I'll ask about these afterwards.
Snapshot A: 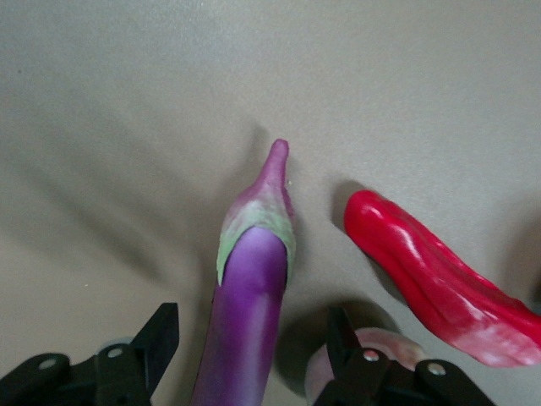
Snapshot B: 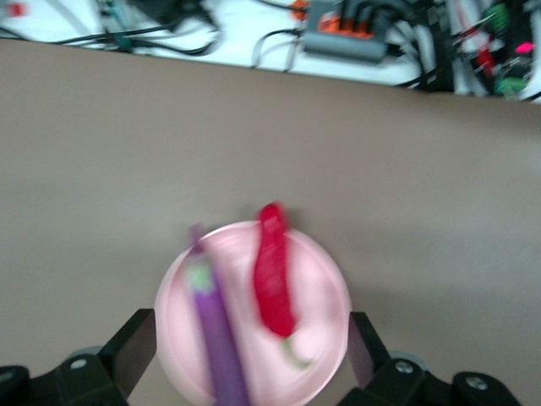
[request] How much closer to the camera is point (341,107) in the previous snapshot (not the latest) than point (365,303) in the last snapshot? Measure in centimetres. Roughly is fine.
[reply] 19
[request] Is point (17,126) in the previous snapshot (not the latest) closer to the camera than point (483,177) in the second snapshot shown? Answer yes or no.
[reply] yes
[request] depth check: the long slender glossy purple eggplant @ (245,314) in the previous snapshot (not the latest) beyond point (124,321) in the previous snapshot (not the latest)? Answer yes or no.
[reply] no
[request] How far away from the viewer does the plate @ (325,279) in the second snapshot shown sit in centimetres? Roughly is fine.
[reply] 35
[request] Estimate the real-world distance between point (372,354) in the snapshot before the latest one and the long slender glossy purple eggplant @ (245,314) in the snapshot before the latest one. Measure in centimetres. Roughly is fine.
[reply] 7
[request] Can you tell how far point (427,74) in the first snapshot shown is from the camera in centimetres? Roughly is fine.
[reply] 16
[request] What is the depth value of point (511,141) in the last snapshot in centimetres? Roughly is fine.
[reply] 36
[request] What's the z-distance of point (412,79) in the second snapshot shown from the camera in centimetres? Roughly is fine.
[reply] 38
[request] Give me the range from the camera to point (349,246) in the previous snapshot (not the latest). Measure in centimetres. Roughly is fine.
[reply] 19
